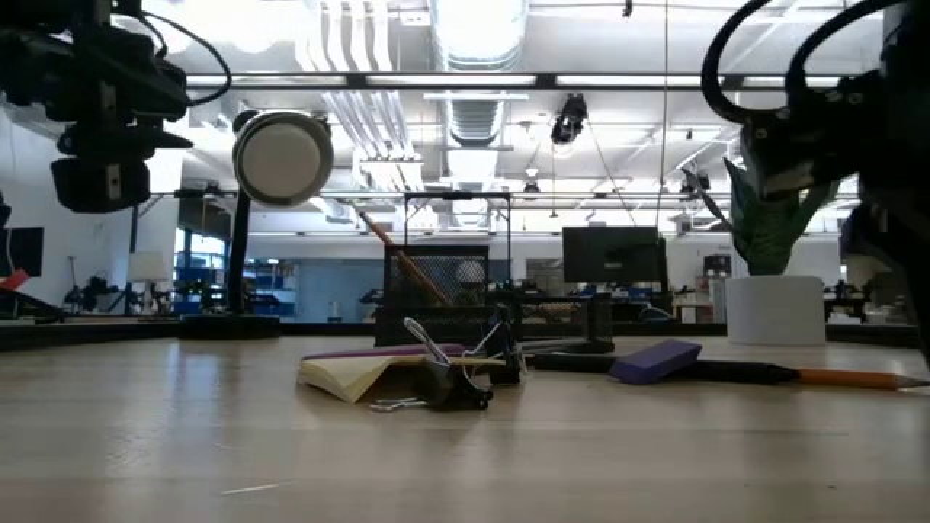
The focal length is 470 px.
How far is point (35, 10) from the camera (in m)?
0.38
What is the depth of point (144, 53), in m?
0.36
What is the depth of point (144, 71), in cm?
35.5
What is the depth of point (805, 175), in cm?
23.4
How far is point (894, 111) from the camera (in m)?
0.20
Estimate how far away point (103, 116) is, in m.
0.37
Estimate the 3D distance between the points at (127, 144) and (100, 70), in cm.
5.1
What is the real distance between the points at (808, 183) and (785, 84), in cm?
6.6
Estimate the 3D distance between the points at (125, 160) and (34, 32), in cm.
11.2
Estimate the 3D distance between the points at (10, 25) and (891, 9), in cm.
57.4
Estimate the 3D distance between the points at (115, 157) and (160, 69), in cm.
9.2
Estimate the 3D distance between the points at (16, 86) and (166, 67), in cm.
10.3
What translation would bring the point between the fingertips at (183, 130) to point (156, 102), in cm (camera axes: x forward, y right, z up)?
-1.2, -1.3, 1.6
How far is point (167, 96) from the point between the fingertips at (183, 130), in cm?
2.4
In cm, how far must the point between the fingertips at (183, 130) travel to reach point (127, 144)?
4.3
